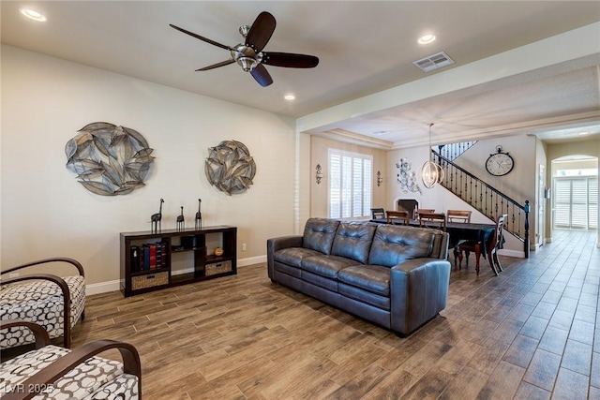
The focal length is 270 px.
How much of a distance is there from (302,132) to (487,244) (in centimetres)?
427

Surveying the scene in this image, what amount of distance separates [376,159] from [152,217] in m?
6.52

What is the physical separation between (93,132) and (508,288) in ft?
20.7

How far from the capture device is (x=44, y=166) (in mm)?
3377

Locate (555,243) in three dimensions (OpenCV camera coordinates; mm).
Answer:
(7500, 1266, 7918)

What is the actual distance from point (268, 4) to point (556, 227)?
46.7 ft

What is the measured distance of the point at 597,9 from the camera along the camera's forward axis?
243cm

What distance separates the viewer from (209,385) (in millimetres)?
1960

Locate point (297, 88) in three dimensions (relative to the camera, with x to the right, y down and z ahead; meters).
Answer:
(-0.04, -1.76, 4.25)

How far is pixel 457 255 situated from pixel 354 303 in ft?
11.9

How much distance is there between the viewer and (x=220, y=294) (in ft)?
12.2

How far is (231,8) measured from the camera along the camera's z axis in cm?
249

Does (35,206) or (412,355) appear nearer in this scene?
(412,355)

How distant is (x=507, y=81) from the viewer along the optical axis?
326 centimetres

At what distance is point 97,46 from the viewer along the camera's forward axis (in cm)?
315

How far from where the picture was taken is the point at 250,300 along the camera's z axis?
354 centimetres

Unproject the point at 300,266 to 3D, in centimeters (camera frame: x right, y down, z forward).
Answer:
(1, 89, 360)

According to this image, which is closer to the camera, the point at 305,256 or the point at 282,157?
the point at 305,256

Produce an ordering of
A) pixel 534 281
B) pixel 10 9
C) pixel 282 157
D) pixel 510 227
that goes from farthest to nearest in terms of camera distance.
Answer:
pixel 510 227
pixel 282 157
pixel 534 281
pixel 10 9

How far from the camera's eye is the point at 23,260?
3295mm

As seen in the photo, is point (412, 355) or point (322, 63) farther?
point (322, 63)

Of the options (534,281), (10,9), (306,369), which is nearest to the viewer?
(306,369)

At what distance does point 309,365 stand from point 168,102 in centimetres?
422
